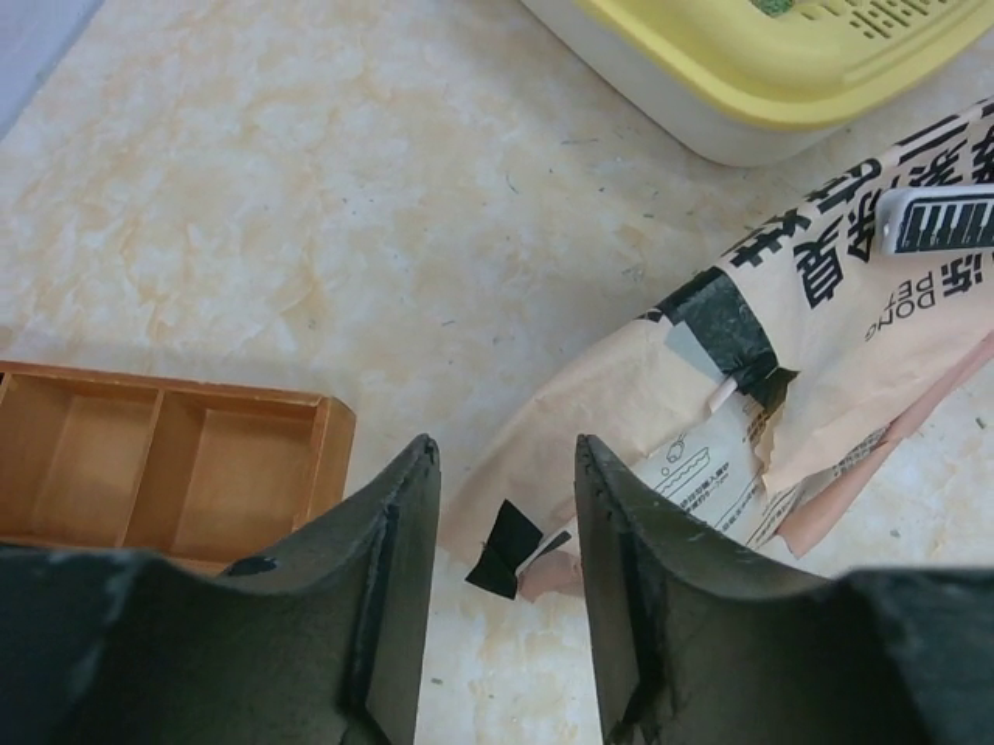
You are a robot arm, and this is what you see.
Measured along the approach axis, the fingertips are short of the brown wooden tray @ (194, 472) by 93 millimeters.
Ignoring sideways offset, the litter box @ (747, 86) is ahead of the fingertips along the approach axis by 229 millimeters.
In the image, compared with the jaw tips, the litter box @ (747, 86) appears higher.
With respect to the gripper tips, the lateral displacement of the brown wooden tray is 176 millimeters left.
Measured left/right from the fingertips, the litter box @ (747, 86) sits 120 millimeters right.
